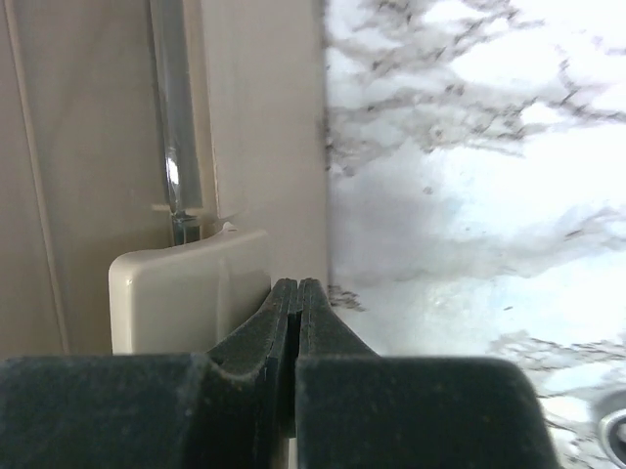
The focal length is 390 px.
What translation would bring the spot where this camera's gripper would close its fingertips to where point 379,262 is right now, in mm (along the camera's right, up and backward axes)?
(43, 5, -75)

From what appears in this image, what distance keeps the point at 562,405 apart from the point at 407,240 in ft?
0.36

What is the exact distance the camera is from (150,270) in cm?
9.8

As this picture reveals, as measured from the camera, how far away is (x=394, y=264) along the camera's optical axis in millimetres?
219

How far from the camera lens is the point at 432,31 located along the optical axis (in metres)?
0.18

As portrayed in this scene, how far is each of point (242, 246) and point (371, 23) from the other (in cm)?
14.6

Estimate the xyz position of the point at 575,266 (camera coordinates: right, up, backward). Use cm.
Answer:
(11.8, -1.3, -17.3)

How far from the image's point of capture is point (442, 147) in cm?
19.3

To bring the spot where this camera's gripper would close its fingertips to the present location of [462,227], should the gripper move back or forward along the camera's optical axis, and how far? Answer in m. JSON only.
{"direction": "forward", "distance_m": 0.047}

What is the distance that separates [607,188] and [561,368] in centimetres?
8.8

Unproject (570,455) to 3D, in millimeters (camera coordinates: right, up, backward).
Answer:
(128, -110, -190)

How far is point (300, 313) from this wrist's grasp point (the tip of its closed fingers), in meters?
0.05

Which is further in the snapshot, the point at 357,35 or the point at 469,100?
the point at 357,35

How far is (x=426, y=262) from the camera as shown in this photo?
20.9 cm

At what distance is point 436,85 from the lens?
0.619 ft

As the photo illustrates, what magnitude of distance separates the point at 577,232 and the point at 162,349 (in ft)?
0.57

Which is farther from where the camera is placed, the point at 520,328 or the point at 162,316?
the point at 520,328

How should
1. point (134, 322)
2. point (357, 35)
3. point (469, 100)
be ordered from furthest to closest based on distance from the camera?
1. point (357, 35)
2. point (469, 100)
3. point (134, 322)

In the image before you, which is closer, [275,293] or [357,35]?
[275,293]

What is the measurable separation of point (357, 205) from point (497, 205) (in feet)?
0.24

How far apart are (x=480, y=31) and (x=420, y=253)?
111mm

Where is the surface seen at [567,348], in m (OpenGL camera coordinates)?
(0.120, -0.053, -0.181)

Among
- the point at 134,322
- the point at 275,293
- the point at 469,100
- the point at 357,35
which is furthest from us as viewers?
the point at 357,35

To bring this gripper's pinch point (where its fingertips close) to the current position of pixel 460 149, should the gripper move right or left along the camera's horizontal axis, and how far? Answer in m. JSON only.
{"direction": "right", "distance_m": 0.077}

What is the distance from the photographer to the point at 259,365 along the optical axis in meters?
0.07

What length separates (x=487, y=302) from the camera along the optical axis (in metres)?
0.20

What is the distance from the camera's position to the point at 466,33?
6.97 inches
